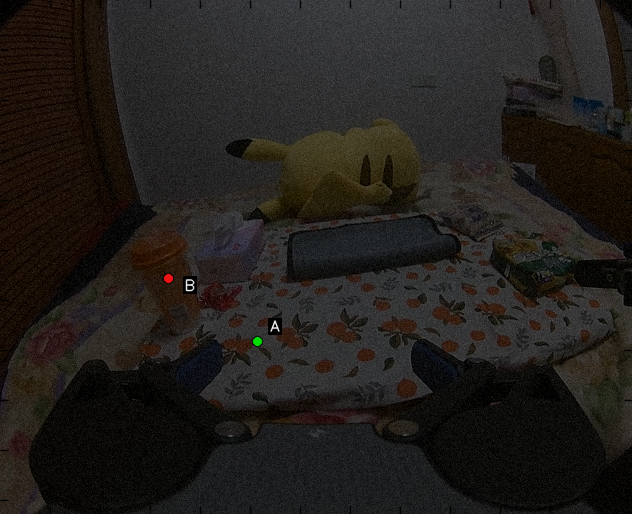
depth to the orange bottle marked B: 340 millimetres
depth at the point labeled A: 362 millimetres
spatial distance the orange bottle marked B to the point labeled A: 140 millimetres
